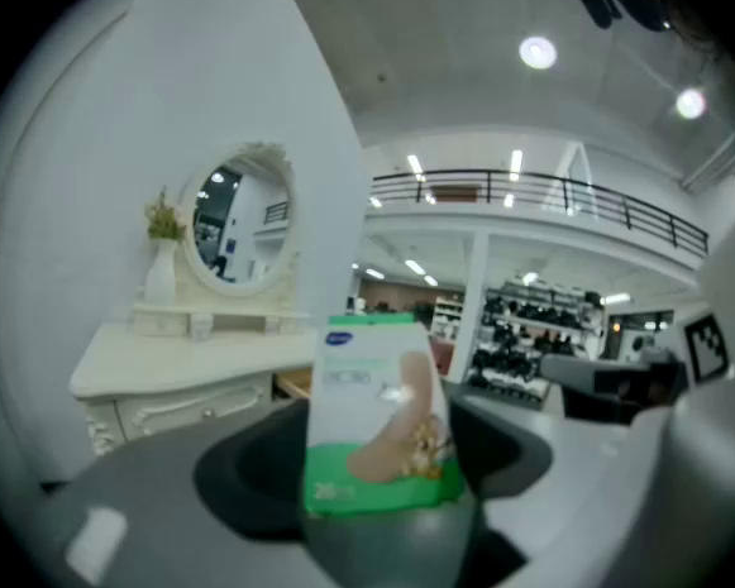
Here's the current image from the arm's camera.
What's the camera depth reading for the spot at pixel (428, 138)? (Unit: metres)
=> 3.80 metres
How far does the camera sit from the box near (380, 412)? (Unit: metres)
=> 0.08 metres
Depth reading at the spot at pixel (504, 294)? (Unit: metres)
=> 2.46 metres
When you look at this picture and think about how far things are from the camera, which would you say is nearer, the spot at pixel (407, 223) or the spot at pixel (390, 267)?
=> The spot at pixel (407, 223)
What is the distance between the camera and the spot at pixel (456, 230)? (Unit: metres)
=> 2.79 metres
Please report the distance between the lens and the spot at pixel (265, 321). (Unit: metres)
=> 0.74 metres
Say the depth of the spot at pixel (296, 219). (Unit: metres)
=> 0.93 metres
